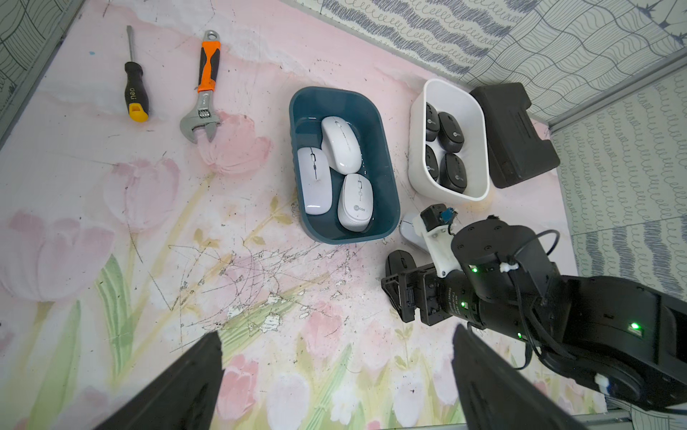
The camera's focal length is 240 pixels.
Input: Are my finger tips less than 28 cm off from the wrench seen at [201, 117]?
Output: No.
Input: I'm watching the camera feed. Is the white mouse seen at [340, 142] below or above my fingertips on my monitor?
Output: The white mouse seen at [340, 142] appears above the fingertips in the camera image.
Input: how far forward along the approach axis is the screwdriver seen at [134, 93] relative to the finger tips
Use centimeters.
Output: About 30.3 cm along the axis.
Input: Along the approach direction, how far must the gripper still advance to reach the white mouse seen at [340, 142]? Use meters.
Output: I'd say 0.367 m.
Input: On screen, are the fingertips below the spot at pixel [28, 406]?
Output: No.
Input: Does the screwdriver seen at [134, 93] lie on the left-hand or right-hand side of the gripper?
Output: Looks like left.
